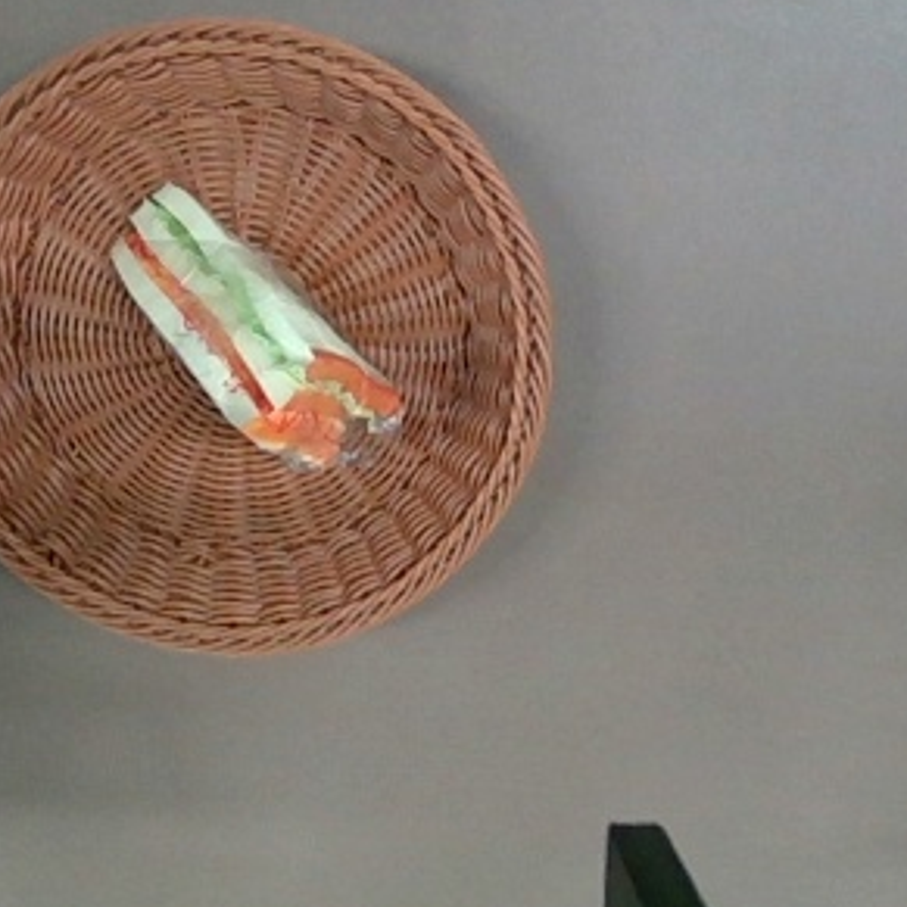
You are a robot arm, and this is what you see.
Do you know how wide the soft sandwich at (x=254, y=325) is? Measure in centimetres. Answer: 5.5 cm.
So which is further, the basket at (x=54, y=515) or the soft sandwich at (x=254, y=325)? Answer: The basket.
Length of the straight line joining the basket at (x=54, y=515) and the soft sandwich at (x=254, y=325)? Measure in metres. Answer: 0.164 m.
